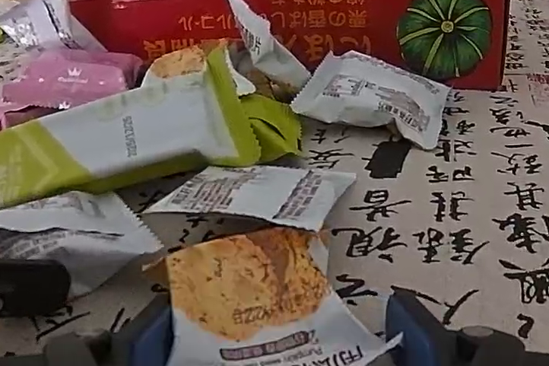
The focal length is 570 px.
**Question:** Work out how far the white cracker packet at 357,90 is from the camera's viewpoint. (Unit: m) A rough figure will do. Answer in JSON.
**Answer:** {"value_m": 0.28}

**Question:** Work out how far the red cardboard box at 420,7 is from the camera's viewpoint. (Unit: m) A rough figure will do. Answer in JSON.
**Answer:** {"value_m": 0.32}

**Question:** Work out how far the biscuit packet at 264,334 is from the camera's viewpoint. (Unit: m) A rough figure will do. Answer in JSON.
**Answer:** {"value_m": 0.13}

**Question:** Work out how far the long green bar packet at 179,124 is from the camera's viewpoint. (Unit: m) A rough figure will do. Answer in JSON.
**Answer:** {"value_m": 0.23}

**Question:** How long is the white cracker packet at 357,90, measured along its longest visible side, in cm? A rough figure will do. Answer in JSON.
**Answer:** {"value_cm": 7}

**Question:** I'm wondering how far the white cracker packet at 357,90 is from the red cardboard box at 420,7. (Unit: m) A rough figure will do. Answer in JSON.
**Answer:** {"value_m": 0.08}

